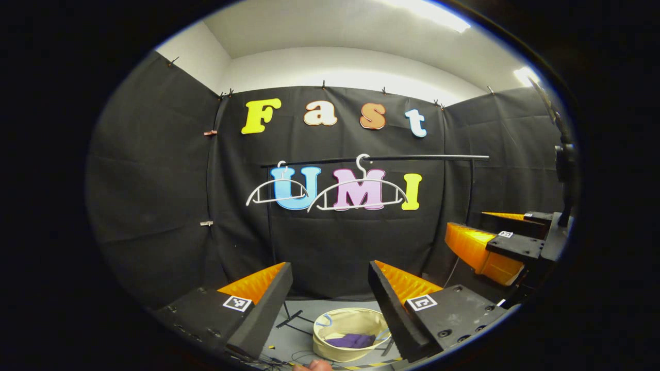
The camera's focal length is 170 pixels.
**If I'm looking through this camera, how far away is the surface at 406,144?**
43.2 in

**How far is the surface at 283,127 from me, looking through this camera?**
40.9 in

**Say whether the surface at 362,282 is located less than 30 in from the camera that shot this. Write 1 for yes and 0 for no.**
0

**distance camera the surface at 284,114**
40.9 in

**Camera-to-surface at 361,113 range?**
42.0 in

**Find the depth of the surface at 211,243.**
37.8 in

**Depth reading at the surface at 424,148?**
43.7 in

